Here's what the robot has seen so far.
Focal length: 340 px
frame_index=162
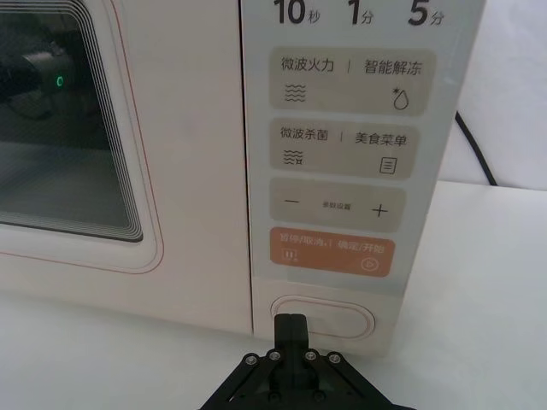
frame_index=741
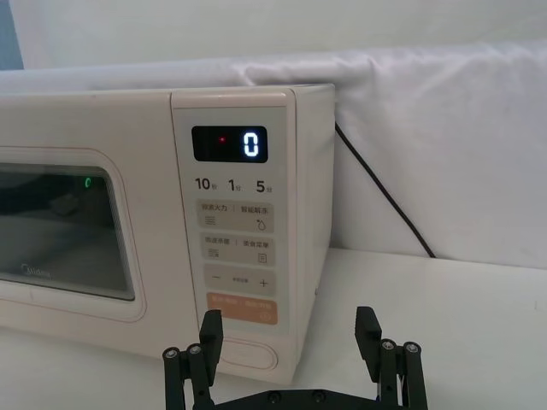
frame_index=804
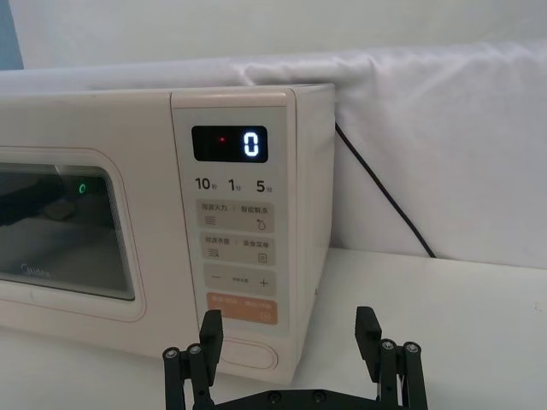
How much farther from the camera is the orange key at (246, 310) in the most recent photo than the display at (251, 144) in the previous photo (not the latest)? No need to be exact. 0.05 metres
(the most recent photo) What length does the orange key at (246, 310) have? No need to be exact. 0.06 metres
